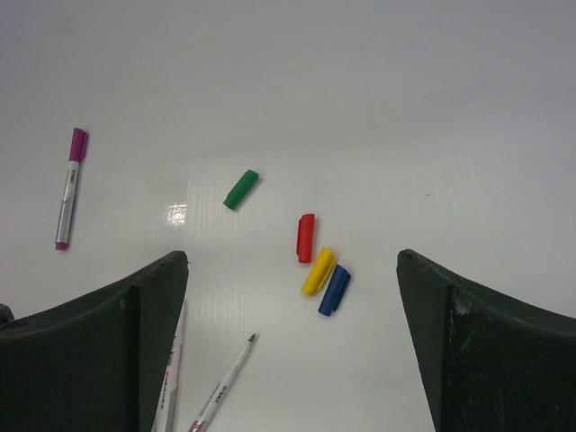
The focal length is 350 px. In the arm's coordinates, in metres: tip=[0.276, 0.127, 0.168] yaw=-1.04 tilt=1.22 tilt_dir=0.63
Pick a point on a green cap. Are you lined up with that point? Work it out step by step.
Green cap: at (240, 189)
Where the gripper would land if lowered straight down: (343, 295)
Gap right in the image ≈ -0.089 m
Gap up in the image ≈ 0.097 m
Image right, in the arm's axes = (cos(yaw), sin(yaw)) = (cos(-1.04), sin(-1.04)) = (0.506, -0.862)
Image up, in the arm's axes = (-sin(yaw), cos(yaw)) = (0.862, 0.506)
Move = gap right × image right + gap up × image up = -0.089 × (0.506, -0.862) + 0.097 × (0.862, 0.506) = (0.039, 0.126) m
Target = tip + move = (0.276, 0.127) + (0.039, 0.126) = (0.315, 0.253) m
Distance to move = √(0.039² + 0.126²) = 0.132 m
Lined up (within 0.02 m)? 0.132 ≥ 0.02, so no
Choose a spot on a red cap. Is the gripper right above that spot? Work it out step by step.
Red cap: at (306, 238)
Where the gripper would land if lowered straight down: (343, 295)
Gap right in the image ≈ -0.028 m
Gap up in the image ≈ 0.048 m
Image right, in the arm's axes = (cos(yaw), sin(yaw)) = (cos(-1.04), sin(-1.04)) = (0.506, -0.862)
Image up, in the arm's axes = (-sin(yaw), cos(yaw)) = (0.862, 0.506)
Move = gap right × image right + gap up × image up = -0.028 × (0.506, -0.862) + 0.048 × (0.862, 0.506) = (0.027, 0.048) m
Target = tip + move = (0.276, 0.127) + (0.027, 0.048) = (0.303, 0.175) m
Distance to move = √(0.027² + 0.048²) = 0.055 m
Lined up (within 0.02 m)? 0.055 ≥ 0.02, so no
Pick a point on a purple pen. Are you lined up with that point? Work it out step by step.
Purple pen: at (67, 189)
Where the gripper would land if lowered straight down: (343, 295)
Gap right in the image ≈ -0.291 m
Gap up in the image ≈ 0.120 m
Image right, in the arm's axes = (cos(yaw), sin(yaw)) = (cos(-1.04), sin(-1.04)) = (0.506, -0.862)
Image up, in the arm's axes = (-sin(yaw), cos(yaw)) = (0.862, 0.506)
Move = gap right × image right + gap up × image up = -0.291 × (0.506, -0.862) + 0.120 × (0.862, 0.506) = (-0.044, 0.312) m
Target = tip + move = (0.276, 0.127) + (-0.044, 0.312) = (0.232, 0.439) m
Distance to move = √((-0.044)² + 0.312²) = 0.315 m
Lined up (within 0.02 m)? 0.315 ≥ 0.02, so no
